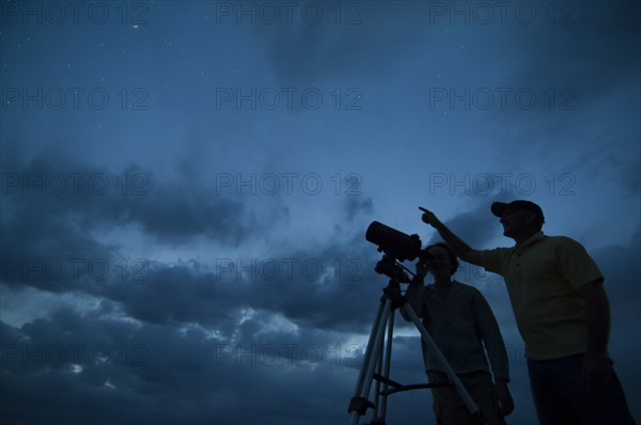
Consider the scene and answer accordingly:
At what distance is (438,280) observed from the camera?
13.0 ft

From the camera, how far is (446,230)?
4.07 m

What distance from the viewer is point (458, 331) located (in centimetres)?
352

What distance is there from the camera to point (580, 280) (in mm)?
2777

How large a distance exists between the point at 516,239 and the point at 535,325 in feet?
2.85

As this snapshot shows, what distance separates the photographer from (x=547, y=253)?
3.09 metres

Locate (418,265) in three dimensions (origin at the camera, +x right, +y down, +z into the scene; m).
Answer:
(0.97, 0.52, 3.62)

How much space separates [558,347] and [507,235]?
1099 millimetres

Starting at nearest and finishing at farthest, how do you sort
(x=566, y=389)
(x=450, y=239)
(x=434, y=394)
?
1. (x=566, y=389)
2. (x=434, y=394)
3. (x=450, y=239)

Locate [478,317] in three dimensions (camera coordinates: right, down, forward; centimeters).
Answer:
(157, 105, 365)

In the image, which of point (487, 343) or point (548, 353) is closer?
point (548, 353)

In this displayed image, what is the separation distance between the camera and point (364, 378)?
2.39 meters

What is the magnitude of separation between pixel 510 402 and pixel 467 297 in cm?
99

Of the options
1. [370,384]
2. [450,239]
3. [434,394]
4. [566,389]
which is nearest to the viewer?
[370,384]

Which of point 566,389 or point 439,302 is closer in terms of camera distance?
point 566,389

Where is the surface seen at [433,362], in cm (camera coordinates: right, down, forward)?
(105, 139, 339)

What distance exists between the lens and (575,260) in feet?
9.42

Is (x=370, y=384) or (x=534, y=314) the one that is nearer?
(x=370, y=384)

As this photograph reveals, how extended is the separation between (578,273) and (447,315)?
1261 millimetres

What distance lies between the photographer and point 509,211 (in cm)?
361

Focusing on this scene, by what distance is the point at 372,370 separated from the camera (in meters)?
2.37

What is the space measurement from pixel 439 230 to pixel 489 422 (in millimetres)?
1856

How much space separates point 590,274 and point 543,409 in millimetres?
1161
